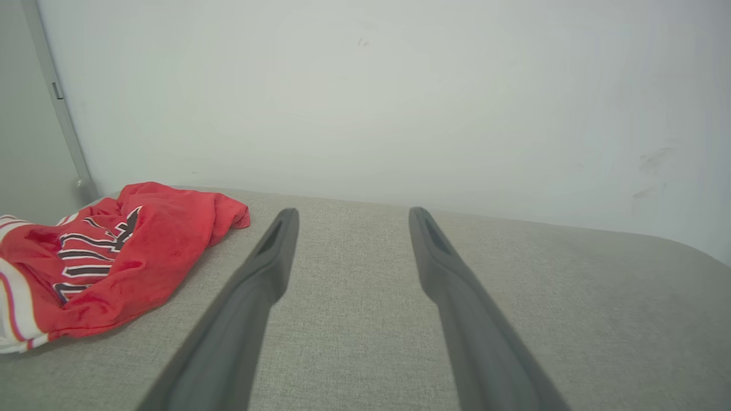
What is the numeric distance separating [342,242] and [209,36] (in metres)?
0.506

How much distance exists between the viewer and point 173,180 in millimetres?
689

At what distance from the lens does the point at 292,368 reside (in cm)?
21.6

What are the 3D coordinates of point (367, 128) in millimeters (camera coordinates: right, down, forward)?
(7, -151, 625)

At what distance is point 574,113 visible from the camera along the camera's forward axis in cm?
60.6

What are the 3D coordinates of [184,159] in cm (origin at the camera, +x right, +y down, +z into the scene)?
(-43.3, -8.9, 66.5)

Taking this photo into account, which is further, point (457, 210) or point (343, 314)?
point (457, 210)

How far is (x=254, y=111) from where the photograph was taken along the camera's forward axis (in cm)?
61.1

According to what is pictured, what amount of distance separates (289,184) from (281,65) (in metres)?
0.266

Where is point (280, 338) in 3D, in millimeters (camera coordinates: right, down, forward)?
(-71, 121, 237)

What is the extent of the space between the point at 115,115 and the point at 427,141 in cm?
71.4

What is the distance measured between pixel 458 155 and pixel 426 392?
0.531 metres

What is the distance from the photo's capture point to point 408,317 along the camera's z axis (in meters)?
0.271

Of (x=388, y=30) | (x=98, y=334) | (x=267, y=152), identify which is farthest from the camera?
(x=267, y=152)

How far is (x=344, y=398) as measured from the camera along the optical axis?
20.3cm

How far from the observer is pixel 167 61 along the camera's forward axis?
56.7 cm

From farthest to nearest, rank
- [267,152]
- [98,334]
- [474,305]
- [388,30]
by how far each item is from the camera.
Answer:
[267,152], [388,30], [98,334], [474,305]

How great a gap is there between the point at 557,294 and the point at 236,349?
0.374 meters

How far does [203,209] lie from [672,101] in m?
0.951

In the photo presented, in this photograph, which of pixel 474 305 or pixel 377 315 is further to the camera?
pixel 377 315

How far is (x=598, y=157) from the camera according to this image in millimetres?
649

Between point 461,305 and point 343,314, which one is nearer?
point 461,305

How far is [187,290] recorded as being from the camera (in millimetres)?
269
